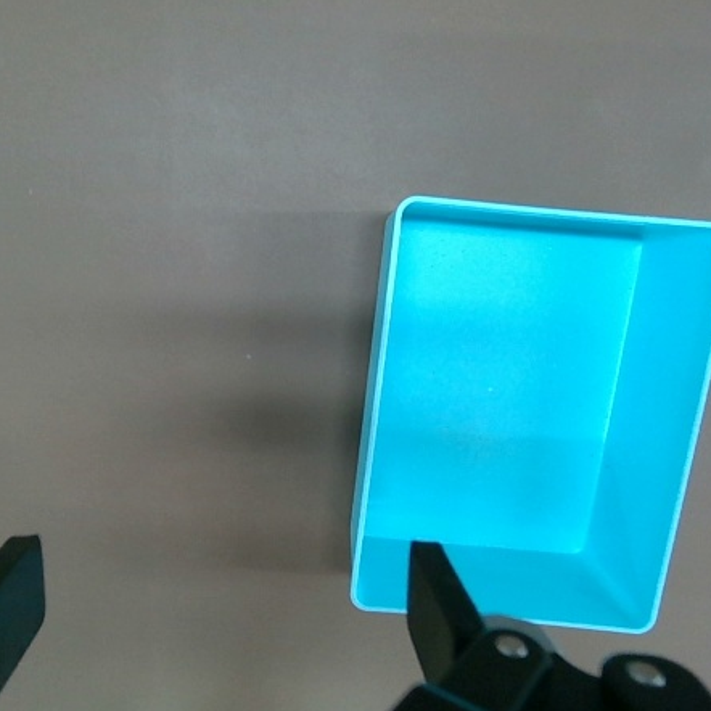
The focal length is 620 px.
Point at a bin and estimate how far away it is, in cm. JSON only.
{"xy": [375, 377], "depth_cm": 46.2}
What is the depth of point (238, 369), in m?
0.557
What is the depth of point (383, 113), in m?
0.514
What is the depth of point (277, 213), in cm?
53.1
